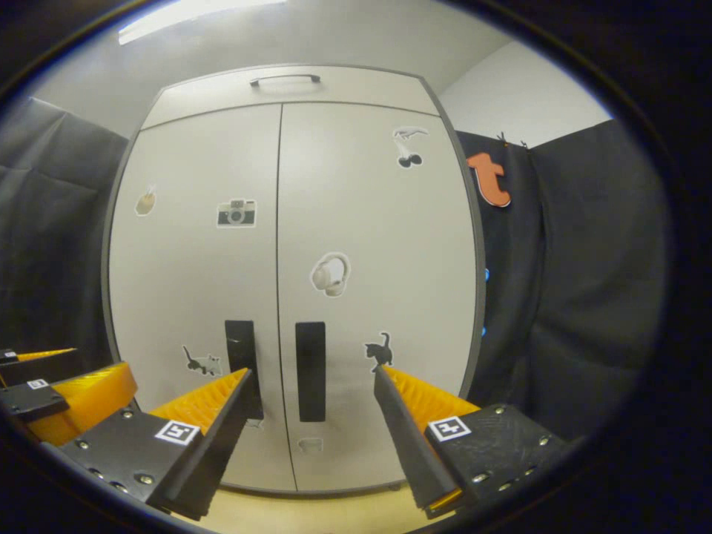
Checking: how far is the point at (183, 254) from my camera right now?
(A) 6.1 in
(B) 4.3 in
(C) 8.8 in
(C)
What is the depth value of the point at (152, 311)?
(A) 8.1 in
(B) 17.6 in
(A)
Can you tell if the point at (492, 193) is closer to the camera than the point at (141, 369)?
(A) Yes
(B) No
(B)
